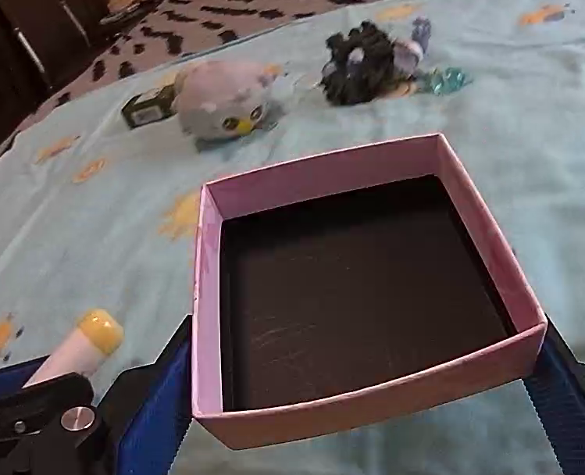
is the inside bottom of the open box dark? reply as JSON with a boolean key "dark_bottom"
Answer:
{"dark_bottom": true}
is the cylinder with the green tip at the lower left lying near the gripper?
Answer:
There's a cylinder near the gripper at the lower left, but its tip is yellow-orange, not green.
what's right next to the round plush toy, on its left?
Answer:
A small dark box with a light label is just left of the plush toy.
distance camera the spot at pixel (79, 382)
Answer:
It's about 18.4cm away.
